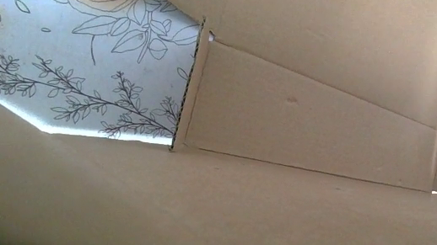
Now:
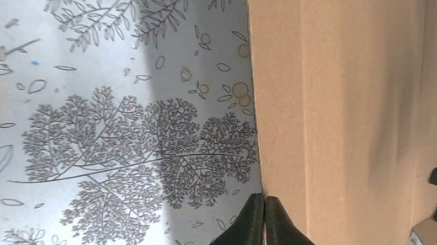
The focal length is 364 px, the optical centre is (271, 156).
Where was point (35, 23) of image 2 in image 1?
out of view
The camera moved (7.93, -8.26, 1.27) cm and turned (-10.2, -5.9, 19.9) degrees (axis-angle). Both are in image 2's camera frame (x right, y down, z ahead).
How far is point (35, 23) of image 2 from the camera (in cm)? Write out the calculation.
In image 1: out of view, so can't triangulate
Depth by eye: about 16.1 cm
